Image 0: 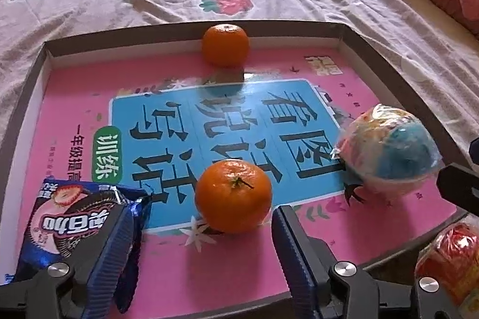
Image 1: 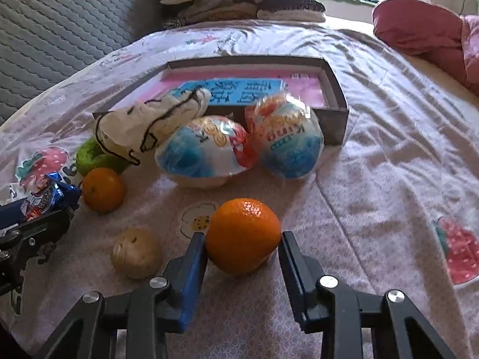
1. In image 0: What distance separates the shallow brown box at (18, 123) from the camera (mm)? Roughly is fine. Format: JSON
{"estimate_mm": 169}
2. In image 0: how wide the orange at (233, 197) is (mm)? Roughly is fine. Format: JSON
{"estimate_mm": 38}
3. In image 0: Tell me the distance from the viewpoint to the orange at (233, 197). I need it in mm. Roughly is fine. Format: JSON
{"estimate_mm": 135}
